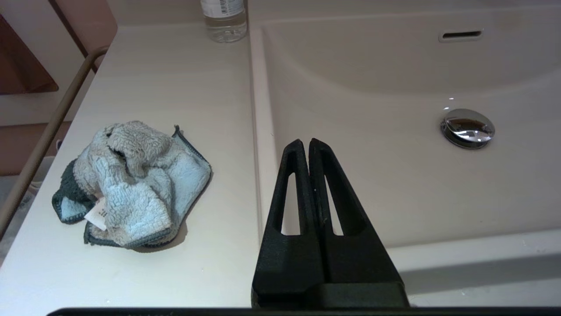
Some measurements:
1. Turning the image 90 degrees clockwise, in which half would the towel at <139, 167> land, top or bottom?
Top.
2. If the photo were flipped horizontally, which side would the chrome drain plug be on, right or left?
Left.
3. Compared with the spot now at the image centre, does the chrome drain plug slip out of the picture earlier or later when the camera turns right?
Later.
